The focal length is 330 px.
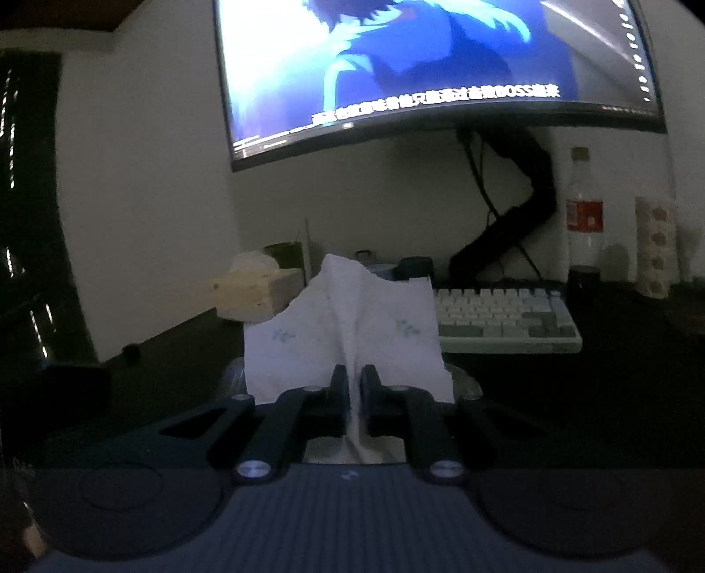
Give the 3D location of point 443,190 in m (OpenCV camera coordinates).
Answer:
(0.172, -0.198, 0.577)

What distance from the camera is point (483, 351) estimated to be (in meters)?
0.331

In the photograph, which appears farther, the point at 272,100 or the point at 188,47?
the point at 188,47

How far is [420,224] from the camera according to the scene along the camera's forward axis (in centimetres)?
61.6

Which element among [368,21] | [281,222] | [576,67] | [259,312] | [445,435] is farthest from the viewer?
[281,222]

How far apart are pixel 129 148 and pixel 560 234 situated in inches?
44.41

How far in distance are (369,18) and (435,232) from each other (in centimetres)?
40.6

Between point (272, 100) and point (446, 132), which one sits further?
point (446, 132)

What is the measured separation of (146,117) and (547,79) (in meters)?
0.988

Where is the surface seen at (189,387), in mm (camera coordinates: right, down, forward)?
(-184, 103, 334)

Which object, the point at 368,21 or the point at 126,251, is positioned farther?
the point at 126,251

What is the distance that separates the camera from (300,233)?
2.373 feet

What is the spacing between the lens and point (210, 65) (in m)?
0.646

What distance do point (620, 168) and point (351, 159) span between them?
21.03 inches

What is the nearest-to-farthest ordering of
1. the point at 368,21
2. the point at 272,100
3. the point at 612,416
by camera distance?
the point at 612,416 < the point at 368,21 < the point at 272,100

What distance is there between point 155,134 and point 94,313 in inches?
25.52

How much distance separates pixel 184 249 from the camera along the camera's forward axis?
806 mm

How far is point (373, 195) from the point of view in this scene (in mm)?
635

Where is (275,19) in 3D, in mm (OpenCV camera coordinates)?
(-106, -388, 331)

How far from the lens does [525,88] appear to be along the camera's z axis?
270 millimetres

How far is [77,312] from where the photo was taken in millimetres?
879

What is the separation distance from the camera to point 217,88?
0.654 metres

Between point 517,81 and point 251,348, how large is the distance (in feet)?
1.203
